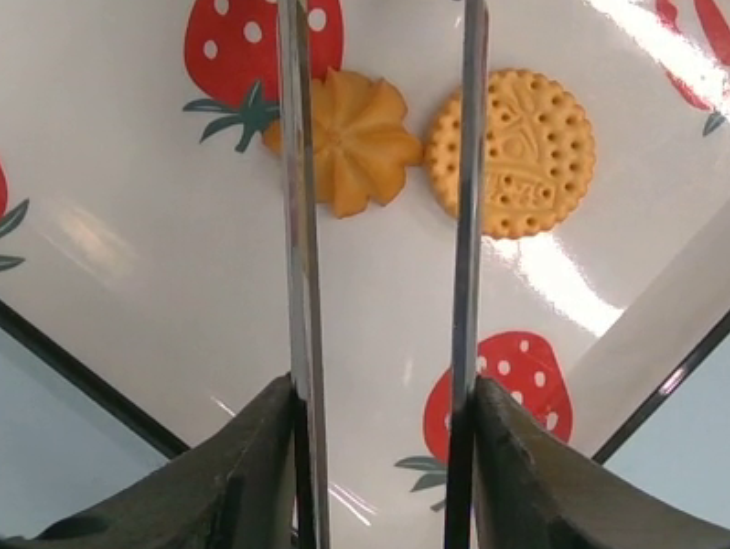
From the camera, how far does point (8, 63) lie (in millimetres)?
215

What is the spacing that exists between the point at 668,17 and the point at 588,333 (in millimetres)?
96

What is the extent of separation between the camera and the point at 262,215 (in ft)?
0.72

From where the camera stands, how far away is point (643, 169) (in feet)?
0.70

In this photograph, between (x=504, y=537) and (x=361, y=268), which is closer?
(x=504, y=537)

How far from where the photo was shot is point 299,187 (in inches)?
8.21

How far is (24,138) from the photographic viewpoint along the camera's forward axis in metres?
0.22

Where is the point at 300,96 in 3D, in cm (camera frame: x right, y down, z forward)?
(-1.8, -5.1, 20.7)

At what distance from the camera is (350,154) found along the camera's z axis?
0.670 ft

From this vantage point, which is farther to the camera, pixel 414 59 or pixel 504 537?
pixel 414 59

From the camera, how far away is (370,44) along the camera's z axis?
0.21 meters

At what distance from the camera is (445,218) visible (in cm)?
21.8

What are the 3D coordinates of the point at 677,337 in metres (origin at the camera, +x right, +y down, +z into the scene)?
(0.096, 0.019, 0.214)

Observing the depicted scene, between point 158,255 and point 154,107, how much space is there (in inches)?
1.73

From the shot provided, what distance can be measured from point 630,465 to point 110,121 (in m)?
0.20

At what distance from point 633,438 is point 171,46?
18.9 cm

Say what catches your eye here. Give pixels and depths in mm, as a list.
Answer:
- flower-shaped orange cookie [350, 145]: 204 mm
- round orange cookie [524, 152]: 204 mm
